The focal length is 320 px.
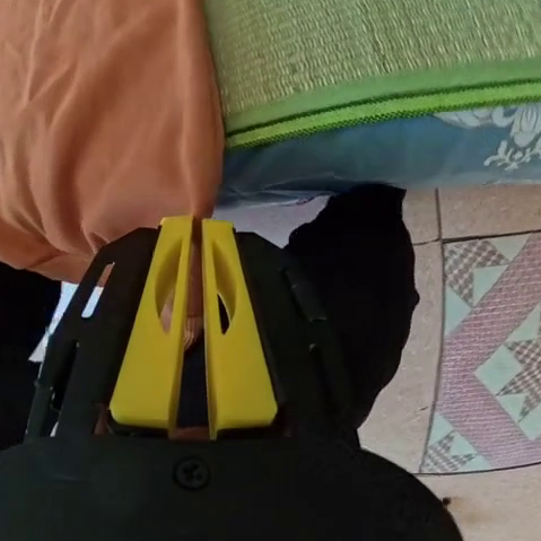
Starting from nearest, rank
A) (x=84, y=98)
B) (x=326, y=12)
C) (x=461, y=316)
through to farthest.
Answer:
1. (x=326, y=12)
2. (x=84, y=98)
3. (x=461, y=316)

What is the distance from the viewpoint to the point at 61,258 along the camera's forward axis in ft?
1.434

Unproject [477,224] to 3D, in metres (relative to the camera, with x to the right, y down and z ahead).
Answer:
(0.492, -0.090, 0.673)

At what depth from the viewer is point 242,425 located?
0.213 ft

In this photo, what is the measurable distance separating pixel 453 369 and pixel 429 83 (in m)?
0.785

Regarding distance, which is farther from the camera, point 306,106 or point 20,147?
point 20,147

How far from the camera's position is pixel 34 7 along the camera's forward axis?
291 mm

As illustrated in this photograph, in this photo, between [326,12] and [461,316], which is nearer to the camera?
[326,12]

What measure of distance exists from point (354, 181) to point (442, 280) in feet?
1.879

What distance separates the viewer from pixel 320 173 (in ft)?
0.875

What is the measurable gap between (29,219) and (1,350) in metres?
0.253

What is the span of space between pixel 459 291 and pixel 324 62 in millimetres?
702

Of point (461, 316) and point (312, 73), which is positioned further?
point (461, 316)

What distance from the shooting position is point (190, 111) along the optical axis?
208 millimetres

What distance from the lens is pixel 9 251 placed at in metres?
0.403

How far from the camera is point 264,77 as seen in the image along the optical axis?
20.7 centimetres

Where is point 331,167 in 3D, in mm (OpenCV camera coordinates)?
(52, -82, 252)

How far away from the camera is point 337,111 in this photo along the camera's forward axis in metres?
0.194

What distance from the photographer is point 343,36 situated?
7.20 inches

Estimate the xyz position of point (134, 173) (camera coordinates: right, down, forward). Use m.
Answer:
(-0.119, -0.086, 0.254)

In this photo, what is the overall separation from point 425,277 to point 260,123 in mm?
665

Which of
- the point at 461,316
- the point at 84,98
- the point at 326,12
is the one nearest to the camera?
the point at 326,12

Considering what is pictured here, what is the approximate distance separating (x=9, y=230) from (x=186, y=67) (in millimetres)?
401
